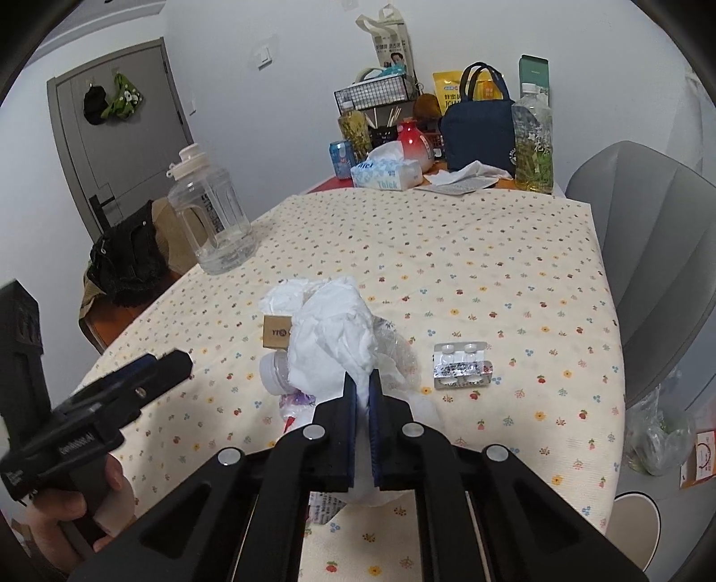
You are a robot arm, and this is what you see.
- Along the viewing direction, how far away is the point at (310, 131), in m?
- Close to 1.008 metres.
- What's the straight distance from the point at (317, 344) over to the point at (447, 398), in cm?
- Close to 11.3 centimetres.
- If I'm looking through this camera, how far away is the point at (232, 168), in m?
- Estimated at 1.347 metres.
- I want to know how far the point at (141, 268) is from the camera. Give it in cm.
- 56.1 centimetres, roughly.
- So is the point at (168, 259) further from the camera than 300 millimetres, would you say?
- yes
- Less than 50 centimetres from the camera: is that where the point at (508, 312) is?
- yes
